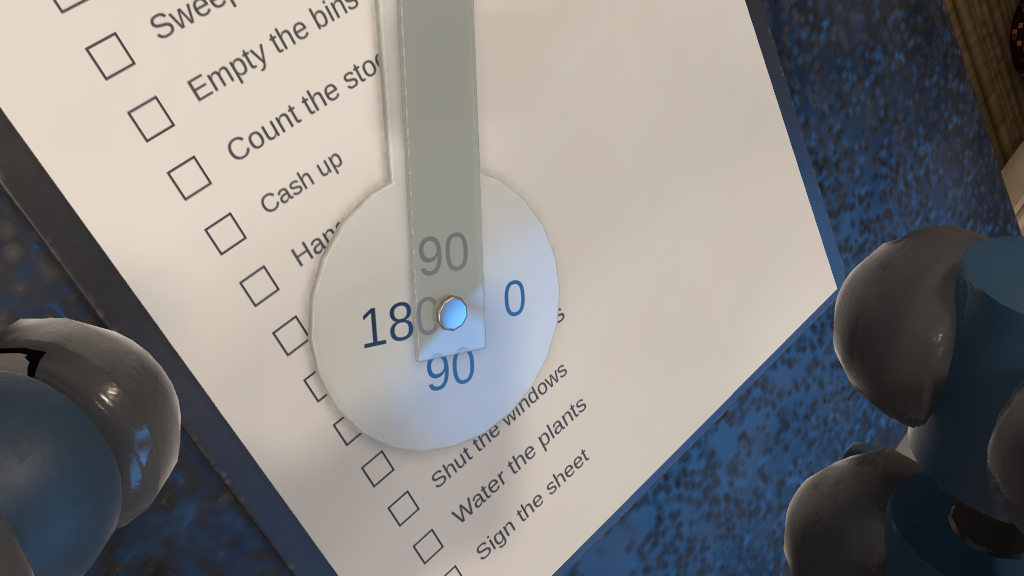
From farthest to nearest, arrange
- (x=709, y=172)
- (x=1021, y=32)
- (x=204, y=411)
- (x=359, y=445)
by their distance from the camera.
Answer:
(x=1021, y=32), (x=709, y=172), (x=359, y=445), (x=204, y=411)

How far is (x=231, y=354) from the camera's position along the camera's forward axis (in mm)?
236

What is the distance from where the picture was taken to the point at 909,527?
10.4 centimetres

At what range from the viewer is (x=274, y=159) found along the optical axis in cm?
23.4

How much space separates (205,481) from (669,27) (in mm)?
190

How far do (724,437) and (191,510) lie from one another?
19.3 centimetres

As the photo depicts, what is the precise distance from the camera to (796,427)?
0.38 meters

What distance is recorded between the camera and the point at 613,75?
0.29m

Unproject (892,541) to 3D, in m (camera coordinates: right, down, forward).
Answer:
(0.041, 0.027, 0.105)

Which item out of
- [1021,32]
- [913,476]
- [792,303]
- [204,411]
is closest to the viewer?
[913,476]

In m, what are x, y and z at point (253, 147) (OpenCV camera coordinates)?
(-0.062, -0.034, 0.231)

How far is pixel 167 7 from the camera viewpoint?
0.21 m

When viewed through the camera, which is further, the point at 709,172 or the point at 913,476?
the point at 709,172

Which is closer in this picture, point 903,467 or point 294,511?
point 903,467

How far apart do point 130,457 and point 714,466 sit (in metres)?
0.28

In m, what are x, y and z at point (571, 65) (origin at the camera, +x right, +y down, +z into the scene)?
(0.017, -0.065, 0.282)

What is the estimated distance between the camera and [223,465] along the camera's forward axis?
0.24 m

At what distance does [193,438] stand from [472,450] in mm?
82

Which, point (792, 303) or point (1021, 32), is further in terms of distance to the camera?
point (1021, 32)

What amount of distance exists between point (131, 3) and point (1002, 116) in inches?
56.17

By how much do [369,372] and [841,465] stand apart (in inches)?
6.25

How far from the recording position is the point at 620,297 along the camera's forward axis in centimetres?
30.7

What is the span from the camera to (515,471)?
11.52 inches
